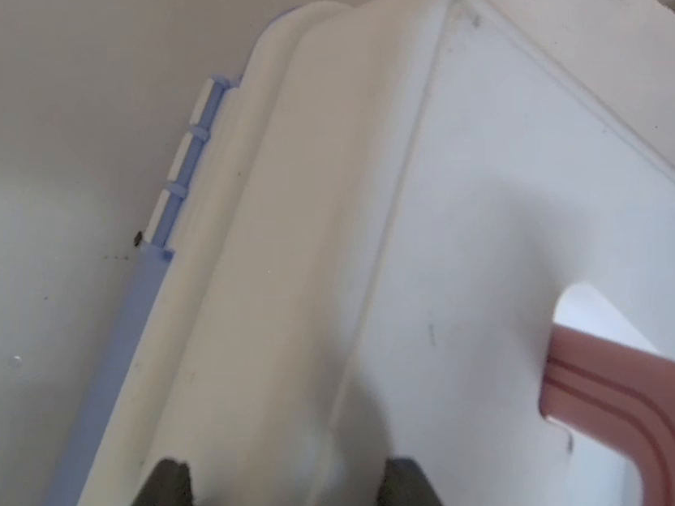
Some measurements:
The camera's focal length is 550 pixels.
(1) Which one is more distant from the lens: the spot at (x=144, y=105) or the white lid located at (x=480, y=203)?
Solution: the spot at (x=144, y=105)
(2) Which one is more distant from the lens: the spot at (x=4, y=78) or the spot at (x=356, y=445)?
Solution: the spot at (x=4, y=78)
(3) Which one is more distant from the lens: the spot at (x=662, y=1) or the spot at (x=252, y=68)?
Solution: the spot at (x=662, y=1)
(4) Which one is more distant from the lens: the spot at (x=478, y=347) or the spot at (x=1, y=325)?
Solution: the spot at (x=1, y=325)
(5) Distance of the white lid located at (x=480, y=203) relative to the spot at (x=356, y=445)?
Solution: 4.7cm
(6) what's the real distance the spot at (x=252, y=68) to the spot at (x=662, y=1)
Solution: 45.6cm
